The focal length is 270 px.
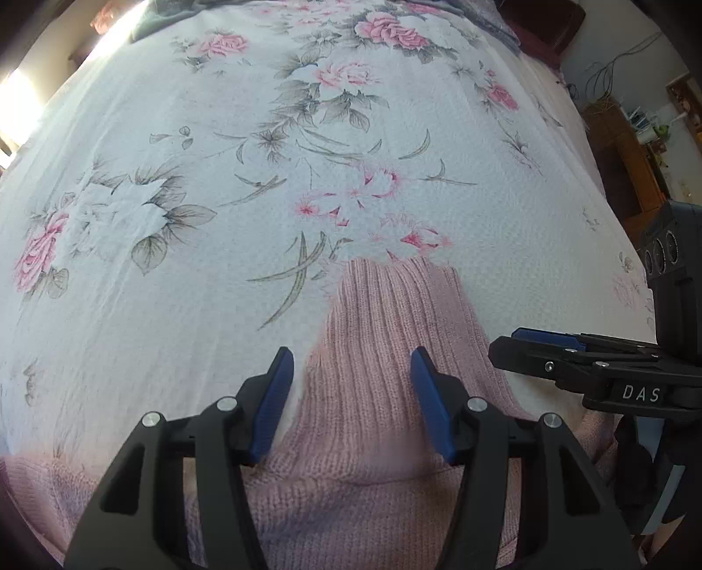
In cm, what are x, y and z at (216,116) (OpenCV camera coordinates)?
(-16.2, -20.4, 24.4)

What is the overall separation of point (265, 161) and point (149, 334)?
19.8 centimetres

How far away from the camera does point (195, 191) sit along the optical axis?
0.638 feet

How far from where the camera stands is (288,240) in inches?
8.16

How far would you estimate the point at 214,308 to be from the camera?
0.153m

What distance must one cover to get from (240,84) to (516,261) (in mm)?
416

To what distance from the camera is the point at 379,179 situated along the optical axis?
0.260 meters

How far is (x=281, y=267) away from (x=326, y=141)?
0.548ft

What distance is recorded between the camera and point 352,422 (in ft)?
0.374

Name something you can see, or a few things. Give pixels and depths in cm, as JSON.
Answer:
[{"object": "pink knit sweater", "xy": [364, 439], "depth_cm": 10.9}, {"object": "bed", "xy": [198, 132], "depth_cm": 22.6}]

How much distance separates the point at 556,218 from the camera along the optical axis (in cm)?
30.5

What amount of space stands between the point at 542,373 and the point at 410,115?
0.333 m

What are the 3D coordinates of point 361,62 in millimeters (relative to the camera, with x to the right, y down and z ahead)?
(13, -355, 316)

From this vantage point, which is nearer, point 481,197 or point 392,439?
point 392,439

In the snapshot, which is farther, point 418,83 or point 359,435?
point 418,83

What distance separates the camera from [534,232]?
0.917ft

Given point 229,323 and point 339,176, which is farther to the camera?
point 339,176

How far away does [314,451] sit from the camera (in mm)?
102
